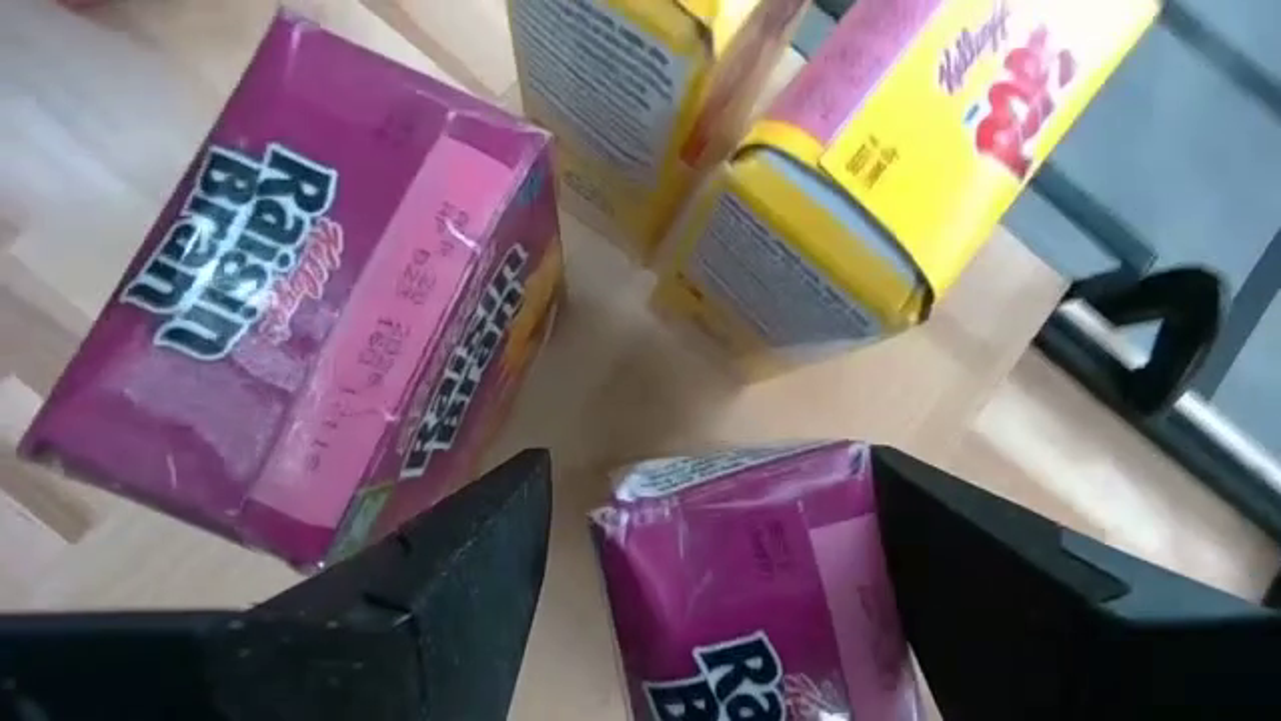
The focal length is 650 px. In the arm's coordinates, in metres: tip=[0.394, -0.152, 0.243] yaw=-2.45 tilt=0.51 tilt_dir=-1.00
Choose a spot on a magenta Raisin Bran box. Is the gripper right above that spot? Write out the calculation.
Magenta Raisin Bran box: pixel (735, 531)
Where the gripper would land: (715, 471)
Error right in the image ≈ -0.001 m
Error up in the image ≈ -0.008 m
Image right, in the arm's axes = (cos(yaw), sin(yaw)) = (cos(-2.45), sin(-2.45)) = (-0.770, -0.638)
Image up, in the arm's axes = (-sin(yaw), cos(yaw)) = (0.638, -0.770)
Move = error right × image right + error up × image up = -0.001 × (-0.770, -0.638) + (-0.008) × (0.638, -0.770) = (-0.004, 0.007) m
Target = tip + move = (0.394, -0.152) + (-0.004, 0.007) = (0.390, -0.145) m
Distance to move = √((-0.004)² + 0.007²) = 0.008 m
Lined up (within 0.02 m)? 0.008 < 0.02, so yes
